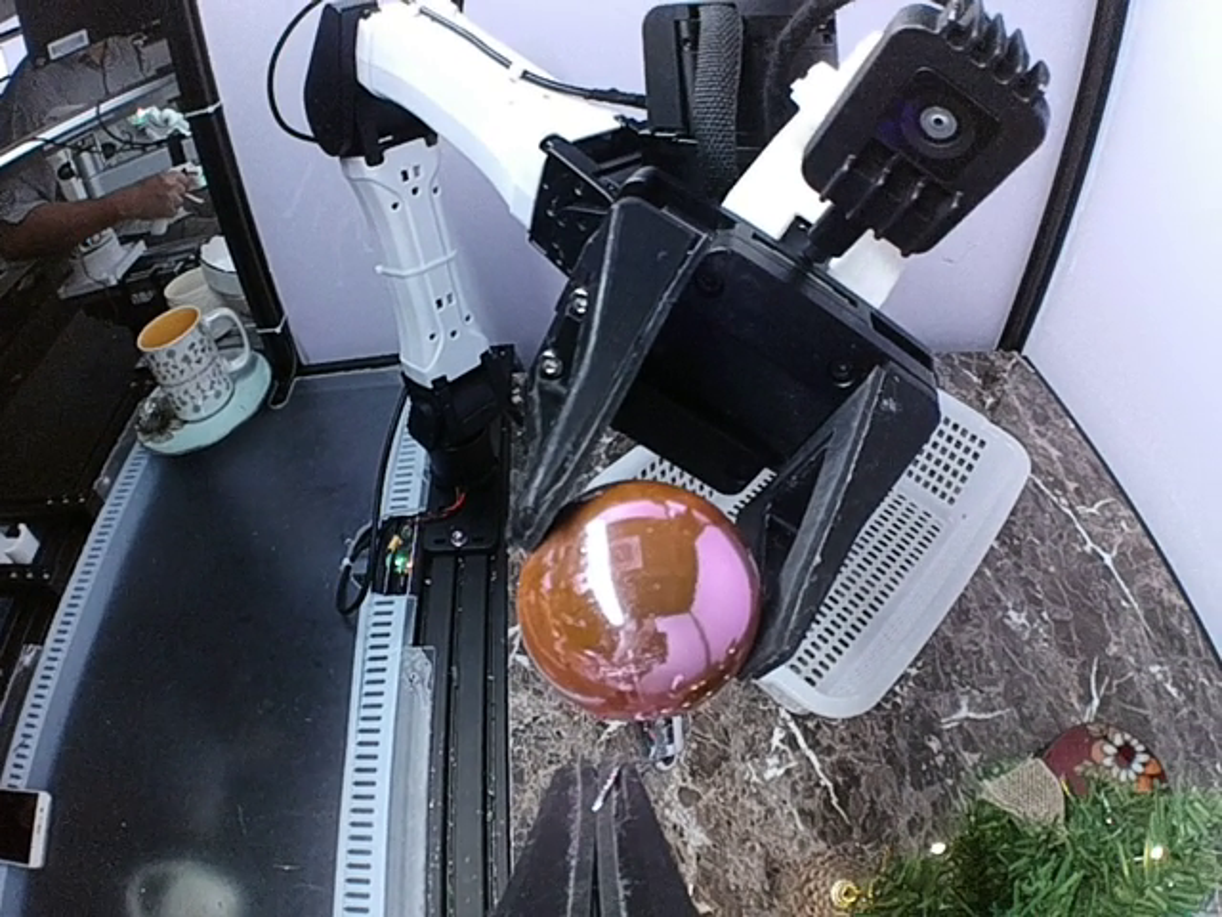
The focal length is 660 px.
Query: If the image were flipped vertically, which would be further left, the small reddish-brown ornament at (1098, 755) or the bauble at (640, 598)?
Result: the bauble
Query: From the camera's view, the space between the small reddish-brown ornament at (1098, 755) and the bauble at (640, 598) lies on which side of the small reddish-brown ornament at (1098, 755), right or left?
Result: left
